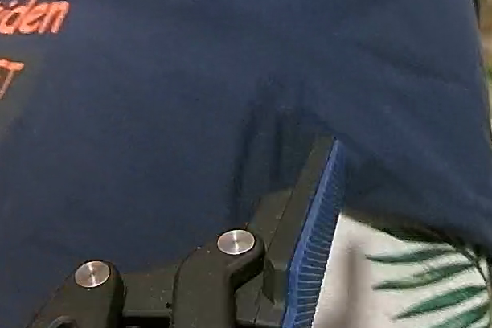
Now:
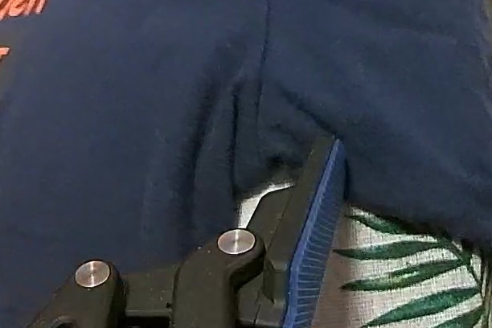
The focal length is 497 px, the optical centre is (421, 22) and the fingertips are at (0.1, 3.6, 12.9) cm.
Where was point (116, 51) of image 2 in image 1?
[146, 79]
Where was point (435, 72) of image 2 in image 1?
[451, 114]
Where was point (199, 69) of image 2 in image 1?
[235, 104]
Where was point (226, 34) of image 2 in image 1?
[263, 73]
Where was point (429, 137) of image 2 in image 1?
[452, 165]
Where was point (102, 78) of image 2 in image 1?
[132, 103]
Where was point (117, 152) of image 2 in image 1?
[154, 173]
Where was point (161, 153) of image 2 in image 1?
[199, 180]
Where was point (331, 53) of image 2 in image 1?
[362, 96]
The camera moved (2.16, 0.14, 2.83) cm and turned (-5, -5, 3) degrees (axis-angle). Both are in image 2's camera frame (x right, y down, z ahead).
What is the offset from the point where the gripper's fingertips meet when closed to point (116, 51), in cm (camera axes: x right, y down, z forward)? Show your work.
Same point in image 1: (146, 79)
Lens distortion: too large to triangulate
Depth by eye ~ 16.9 cm
Right of the camera ~ -12.0 cm
Down from the camera ~ 1.2 cm
Offset = (right, down, depth) - fingertips = (-12.0, 1.2, 16.9) - (0.1, 3.6, 12.9) = (-12.1, -2.4, 4.0) cm
Is that point where the fingertips would close? no
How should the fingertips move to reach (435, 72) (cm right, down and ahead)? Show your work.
Same point in image 1: (451, 114)
Lens distortion: small
Corrected for the turn = (451, 114) rotated by (5, 5, -3) degrees = (498, 68)
Parallax in x = 498 - 435 = 63 px
Pixels from centre = 498 - 421 = 77 px
Depth = (focal length * move right - pixels from centre * move ahead) / parallax = (497 * 2.16 - 77 * 2.83) / 63 = (1073.52 - 217.91) / 63 = 855.61 / 63 = 13.6 cm
Right of the camera = (x - centre x) * depth / focal length = (435 - 421) * 13.6 / 497 = 0.4 cm
Down from the camera = (y - centre y) * depth / focal length = (72 - 22) * 13.6 / 497 = 1.4 cm
Offset = (right, down, depth) - fingertips = (0.4, 1.4, 13.6) - (0.1, 3.6, 12.9) = (0.3, -2.2, 0.7) cm
Is that point where the fingertips would close? no
